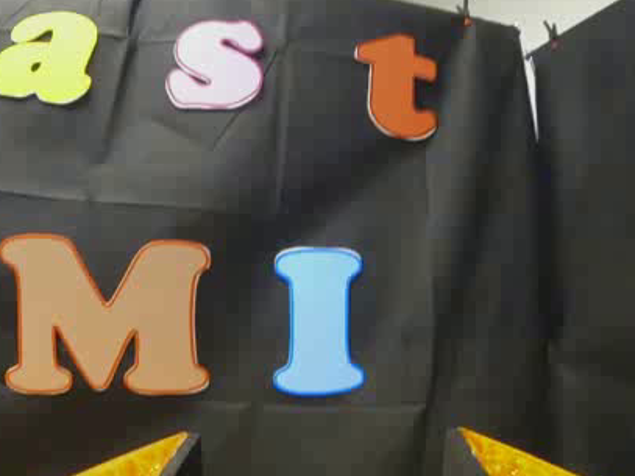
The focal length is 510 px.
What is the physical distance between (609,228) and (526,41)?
793 mm

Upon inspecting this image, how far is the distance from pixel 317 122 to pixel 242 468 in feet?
2.42

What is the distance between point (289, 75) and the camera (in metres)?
1.01

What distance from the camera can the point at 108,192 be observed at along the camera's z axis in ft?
2.78

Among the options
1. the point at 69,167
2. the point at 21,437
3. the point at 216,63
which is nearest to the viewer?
the point at 21,437

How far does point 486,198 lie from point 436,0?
6.329 ft

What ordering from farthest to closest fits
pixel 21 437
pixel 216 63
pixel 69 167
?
pixel 216 63, pixel 69 167, pixel 21 437

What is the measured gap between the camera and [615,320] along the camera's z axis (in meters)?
0.85

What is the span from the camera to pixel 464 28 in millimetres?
1207

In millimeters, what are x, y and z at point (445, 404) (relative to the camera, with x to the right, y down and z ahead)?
(232, 338, 861)

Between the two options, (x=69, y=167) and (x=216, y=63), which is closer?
(x=69, y=167)

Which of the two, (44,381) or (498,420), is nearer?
(44,381)

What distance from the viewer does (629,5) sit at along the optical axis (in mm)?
974

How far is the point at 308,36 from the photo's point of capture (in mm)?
1064

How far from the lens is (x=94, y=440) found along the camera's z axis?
736 mm

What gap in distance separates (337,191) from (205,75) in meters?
0.38

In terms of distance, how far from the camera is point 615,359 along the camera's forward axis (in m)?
0.83

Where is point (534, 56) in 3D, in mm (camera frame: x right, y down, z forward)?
(606, -577, 1267)

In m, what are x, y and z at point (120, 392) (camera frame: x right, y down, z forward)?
(-0.324, 0.286, 0.767)

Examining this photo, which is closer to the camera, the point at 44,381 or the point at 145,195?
the point at 44,381

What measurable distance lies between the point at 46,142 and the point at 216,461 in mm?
719

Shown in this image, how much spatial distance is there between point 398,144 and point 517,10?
3.986 ft

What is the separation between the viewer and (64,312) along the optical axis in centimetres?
77.3
